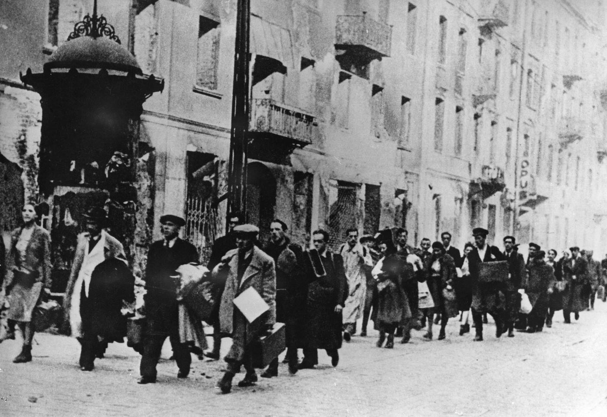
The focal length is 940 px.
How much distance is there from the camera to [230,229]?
32.7ft

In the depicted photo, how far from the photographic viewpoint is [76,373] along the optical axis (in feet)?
28.6

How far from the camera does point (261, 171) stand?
10836mm

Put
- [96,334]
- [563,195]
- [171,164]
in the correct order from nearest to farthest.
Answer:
[96,334] → [171,164] → [563,195]

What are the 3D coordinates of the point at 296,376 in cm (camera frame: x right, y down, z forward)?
(-7, 172, 967)

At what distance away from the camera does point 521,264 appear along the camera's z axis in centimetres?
1437

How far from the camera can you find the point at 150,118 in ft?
35.4

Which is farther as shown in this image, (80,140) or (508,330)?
(508,330)

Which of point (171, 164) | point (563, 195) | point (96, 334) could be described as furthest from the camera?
point (563, 195)

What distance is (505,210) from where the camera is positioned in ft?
45.4

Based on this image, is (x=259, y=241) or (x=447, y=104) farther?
(x=447, y=104)

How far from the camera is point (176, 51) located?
1135cm

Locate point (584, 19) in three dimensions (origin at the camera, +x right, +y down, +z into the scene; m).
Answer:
(3.25, -2.19, 10.92)

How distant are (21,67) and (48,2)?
93 centimetres

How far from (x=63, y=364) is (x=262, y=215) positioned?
3.00m

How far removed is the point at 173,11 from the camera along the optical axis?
38.3ft

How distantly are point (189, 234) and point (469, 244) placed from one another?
5.25 metres

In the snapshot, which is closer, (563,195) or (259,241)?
(259,241)

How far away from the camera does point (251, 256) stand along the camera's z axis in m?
8.59

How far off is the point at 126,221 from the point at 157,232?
13.9 inches

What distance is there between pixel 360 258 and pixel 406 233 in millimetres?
727

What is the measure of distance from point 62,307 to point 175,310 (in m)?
1.27

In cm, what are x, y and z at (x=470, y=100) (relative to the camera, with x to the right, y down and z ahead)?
(218, -141, 1234)
